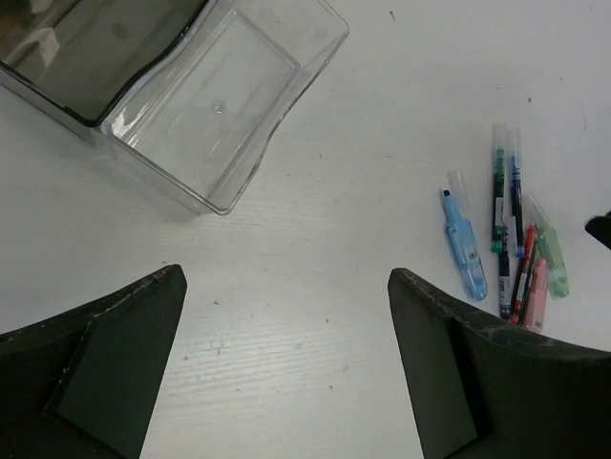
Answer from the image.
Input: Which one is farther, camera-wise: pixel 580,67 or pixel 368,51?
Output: Pixel 580,67.
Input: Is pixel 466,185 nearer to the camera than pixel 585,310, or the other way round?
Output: Pixel 466,185.
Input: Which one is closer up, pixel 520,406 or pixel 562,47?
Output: Pixel 520,406.
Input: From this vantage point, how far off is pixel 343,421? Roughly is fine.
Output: About 315 millimetres.
